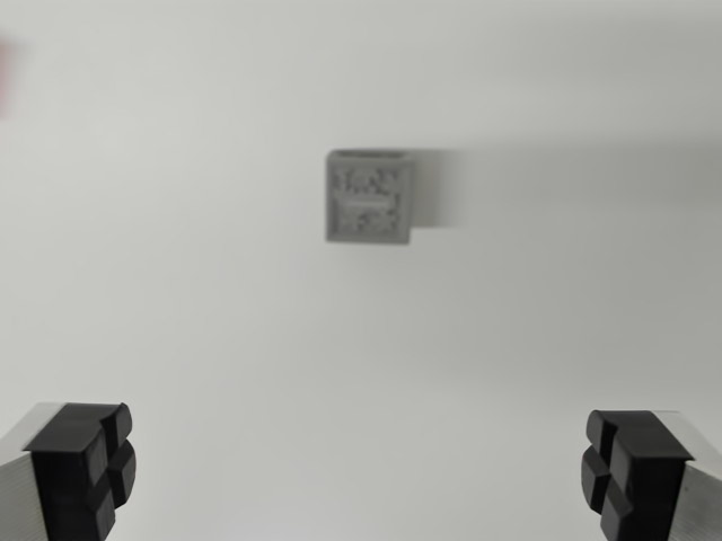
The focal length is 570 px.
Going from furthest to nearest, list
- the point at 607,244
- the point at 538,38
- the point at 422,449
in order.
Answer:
the point at 422,449, the point at 607,244, the point at 538,38

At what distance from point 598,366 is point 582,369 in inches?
0.47

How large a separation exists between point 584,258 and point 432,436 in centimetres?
18.3

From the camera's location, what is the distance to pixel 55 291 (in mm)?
430

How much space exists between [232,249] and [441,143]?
16.9 centimetres

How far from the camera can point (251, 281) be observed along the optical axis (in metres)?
0.427

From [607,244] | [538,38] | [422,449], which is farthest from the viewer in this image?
[422,449]

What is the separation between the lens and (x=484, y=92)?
388 mm

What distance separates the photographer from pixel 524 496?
47.7 cm

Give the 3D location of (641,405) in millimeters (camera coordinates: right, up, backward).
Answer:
(213, -105, -452)

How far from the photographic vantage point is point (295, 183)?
1.333ft

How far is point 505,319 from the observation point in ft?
1.422

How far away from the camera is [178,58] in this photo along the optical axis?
1.259 ft

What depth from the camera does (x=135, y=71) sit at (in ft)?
1.267

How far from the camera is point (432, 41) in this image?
379 millimetres

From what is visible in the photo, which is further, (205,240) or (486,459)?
(486,459)

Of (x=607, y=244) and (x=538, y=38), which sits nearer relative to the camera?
(x=538, y=38)

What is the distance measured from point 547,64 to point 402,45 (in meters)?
0.098

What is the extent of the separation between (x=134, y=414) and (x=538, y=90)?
0.389m

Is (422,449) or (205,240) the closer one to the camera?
(205,240)

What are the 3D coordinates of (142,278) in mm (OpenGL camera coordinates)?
(-169, -5, -427)

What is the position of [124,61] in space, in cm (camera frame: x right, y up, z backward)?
(-16.4, 14.1, -38.4)

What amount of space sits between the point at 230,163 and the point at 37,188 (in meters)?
0.139
